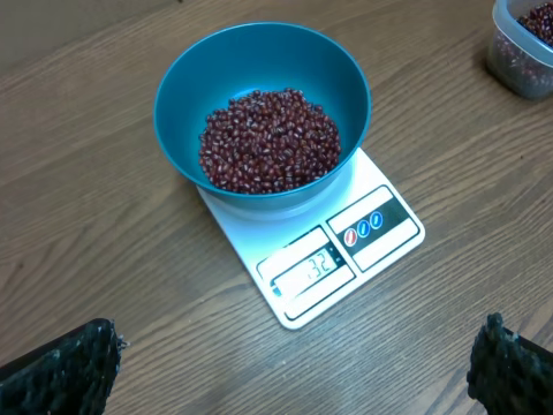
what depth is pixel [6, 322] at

33.9 cm

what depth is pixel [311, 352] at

30.9 cm

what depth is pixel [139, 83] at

44.6 cm

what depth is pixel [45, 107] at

44.0 cm

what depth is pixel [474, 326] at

30.6 cm

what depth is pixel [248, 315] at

32.5 cm

